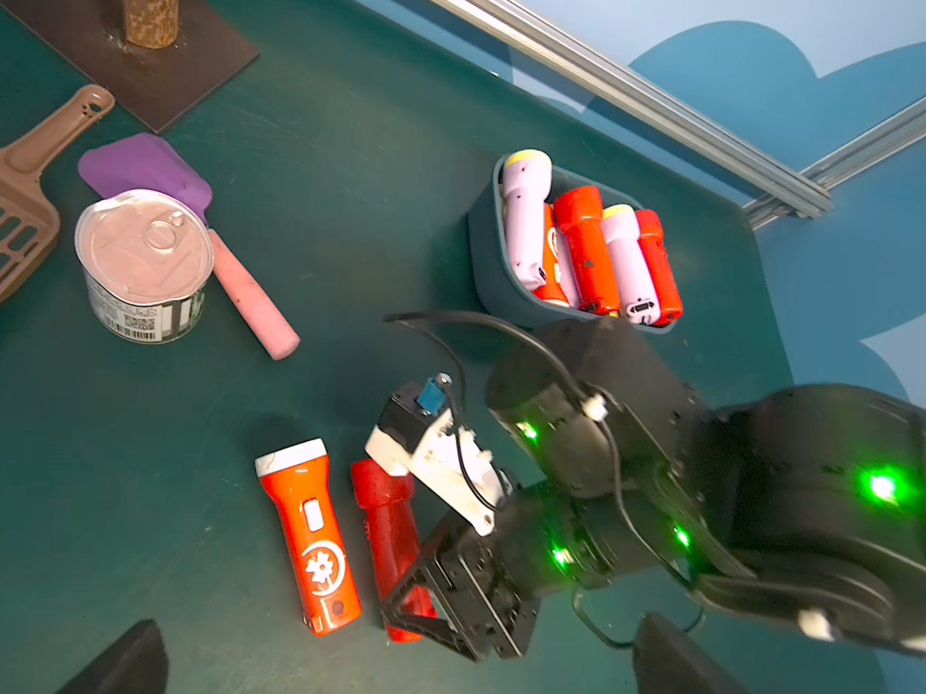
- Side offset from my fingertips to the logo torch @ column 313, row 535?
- That's 5.6 centimeters left.
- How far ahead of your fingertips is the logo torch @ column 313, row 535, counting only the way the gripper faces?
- Still 15.9 centimeters.
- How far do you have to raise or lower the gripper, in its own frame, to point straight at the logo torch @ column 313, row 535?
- Move 15.1 centimeters down.
